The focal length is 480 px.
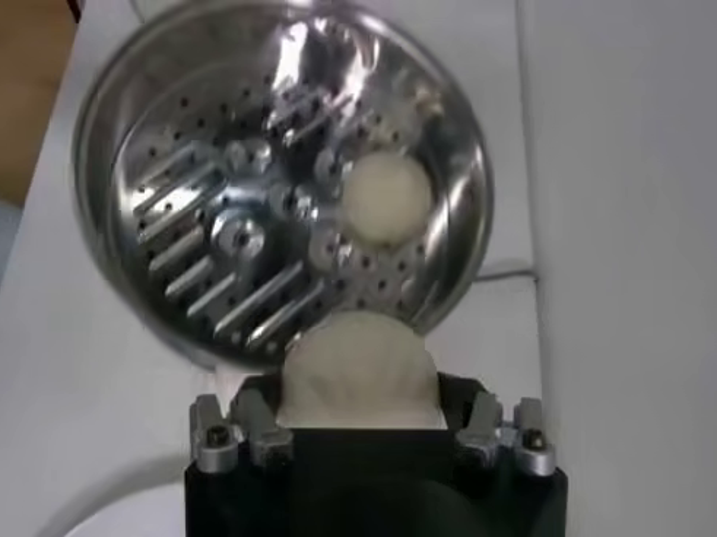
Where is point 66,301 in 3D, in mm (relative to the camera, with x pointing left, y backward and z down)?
(299, -473, 34)

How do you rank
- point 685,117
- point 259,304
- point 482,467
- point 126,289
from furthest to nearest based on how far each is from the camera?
point 685,117 > point 259,304 > point 126,289 > point 482,467

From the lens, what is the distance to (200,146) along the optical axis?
1.295ft

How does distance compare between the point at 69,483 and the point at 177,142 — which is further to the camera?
the point at 69,483

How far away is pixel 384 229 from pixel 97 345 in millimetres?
314

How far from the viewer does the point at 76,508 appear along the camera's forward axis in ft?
1.38

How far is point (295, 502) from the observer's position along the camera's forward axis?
0.13 meters

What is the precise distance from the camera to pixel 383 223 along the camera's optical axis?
1.256 ft

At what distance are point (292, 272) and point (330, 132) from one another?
13.2cm

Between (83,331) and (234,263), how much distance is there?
214mm

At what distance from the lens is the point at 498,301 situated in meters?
0.58

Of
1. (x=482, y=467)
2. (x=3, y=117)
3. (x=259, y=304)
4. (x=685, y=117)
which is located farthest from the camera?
(x=3, y=117)

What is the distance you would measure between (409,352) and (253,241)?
0.633ft

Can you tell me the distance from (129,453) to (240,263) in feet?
0.76

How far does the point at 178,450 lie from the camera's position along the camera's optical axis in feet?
1.50

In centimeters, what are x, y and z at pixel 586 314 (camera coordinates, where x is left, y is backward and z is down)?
(-23.9, -51.2, 4.8)

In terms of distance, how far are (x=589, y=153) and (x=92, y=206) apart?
49.8 centimetres

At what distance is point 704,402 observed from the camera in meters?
0.37

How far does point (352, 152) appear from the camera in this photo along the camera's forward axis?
1.381 feet

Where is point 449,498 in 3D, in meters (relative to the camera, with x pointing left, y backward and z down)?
(-0.025, -0.132, 0.063)

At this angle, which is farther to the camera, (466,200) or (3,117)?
(3,117)

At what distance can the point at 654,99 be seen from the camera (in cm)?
45.8

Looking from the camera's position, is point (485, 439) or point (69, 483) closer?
point (485, 439)
